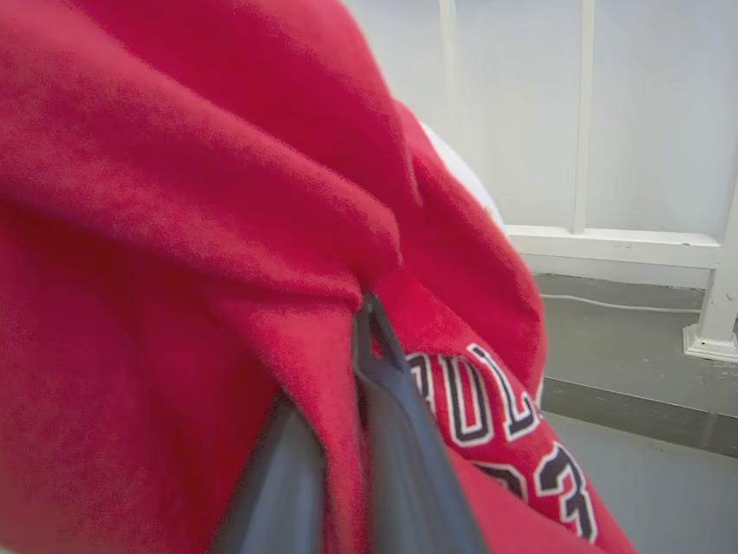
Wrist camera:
How far away from the viewer does the point at (566,313) sit?
Answer: 826 mm or so.
Which one is closer to the lens, the point at (548,160) or the point at (580,363), in this image?
Answer: The point at (580,363) is closer to the camera.
Compute the depth of the point at (397,60) in camera coordinates.
Answer: Roughly 931 mm from the viewpoint.
From where this photo was taken, how far away is the point at (547,31)?
Answer: Somewhere near 798 mm.
Estimate the real-world distance between the point at (580,363) and the point at (511,28).
Answer: Straight line: 628 mm.
